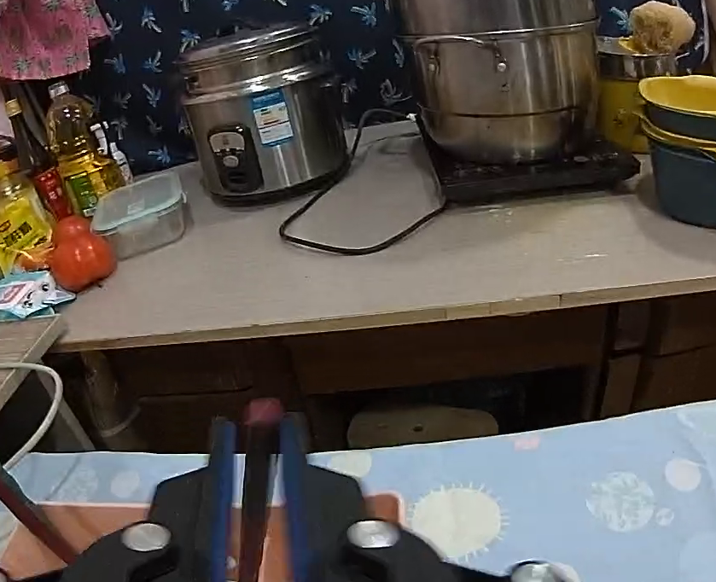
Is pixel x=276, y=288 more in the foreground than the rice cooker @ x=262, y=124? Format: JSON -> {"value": true}
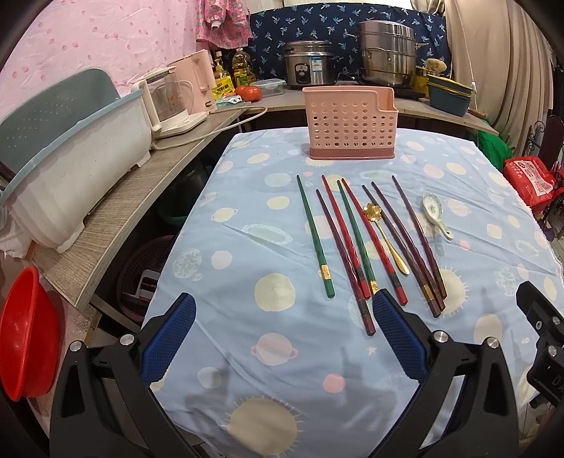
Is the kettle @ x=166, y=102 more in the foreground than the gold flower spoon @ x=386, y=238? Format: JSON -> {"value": false}
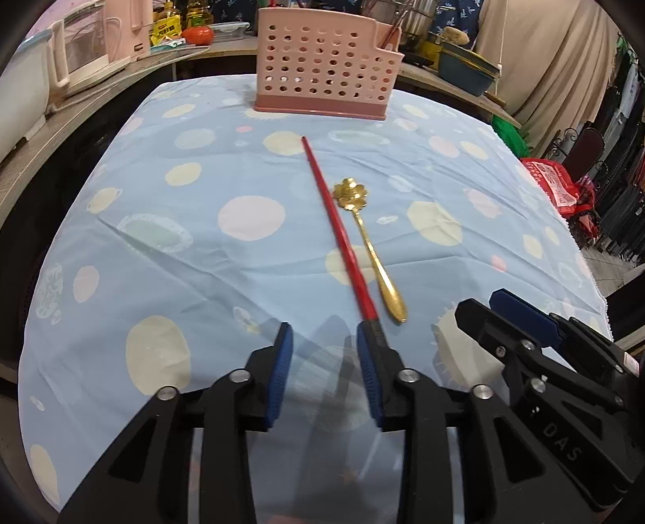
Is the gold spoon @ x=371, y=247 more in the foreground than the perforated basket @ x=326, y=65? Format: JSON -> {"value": true}
